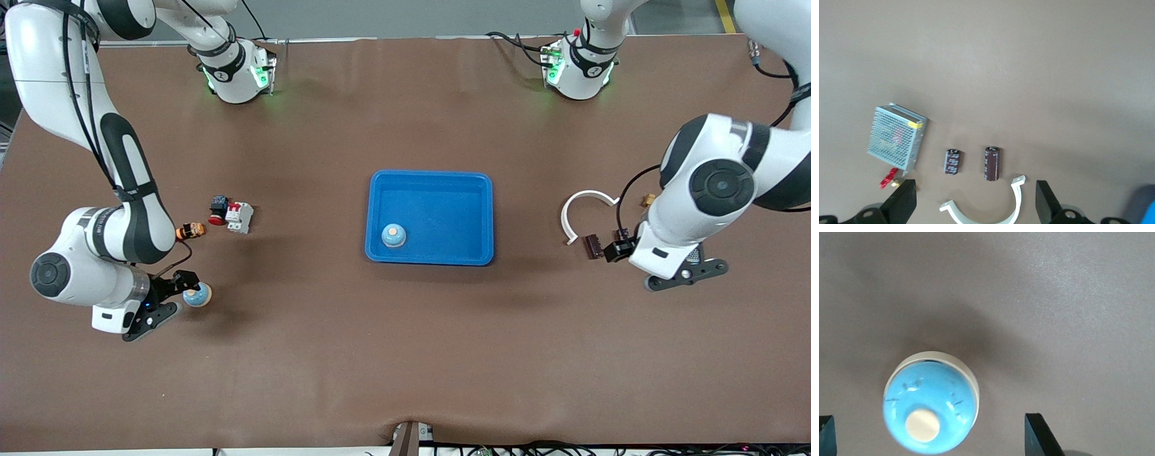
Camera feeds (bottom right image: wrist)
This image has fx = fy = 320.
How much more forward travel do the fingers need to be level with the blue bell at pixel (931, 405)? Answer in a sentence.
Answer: Projected onto the approach axis, the distance from the fingertips to the blue bell at pixel (931, 405) comes to 2.1 centimetres.
